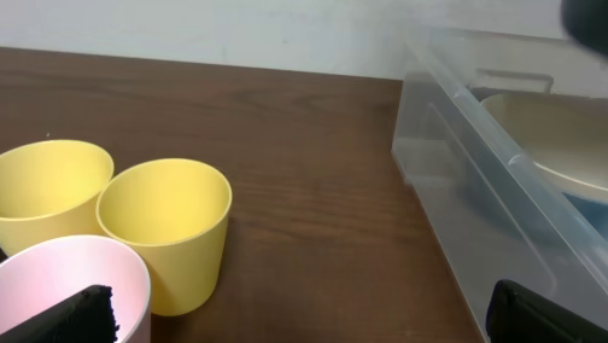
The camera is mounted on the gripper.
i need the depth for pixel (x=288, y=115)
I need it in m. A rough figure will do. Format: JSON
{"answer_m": 0.50}
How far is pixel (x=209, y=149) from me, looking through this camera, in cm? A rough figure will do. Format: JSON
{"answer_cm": 42}
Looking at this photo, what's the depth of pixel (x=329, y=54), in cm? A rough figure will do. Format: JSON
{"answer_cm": 59}
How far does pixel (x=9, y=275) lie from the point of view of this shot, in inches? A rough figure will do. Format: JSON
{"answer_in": 7}
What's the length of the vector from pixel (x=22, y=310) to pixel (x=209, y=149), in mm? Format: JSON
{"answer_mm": 249}
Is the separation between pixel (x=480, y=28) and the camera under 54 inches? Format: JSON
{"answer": true}
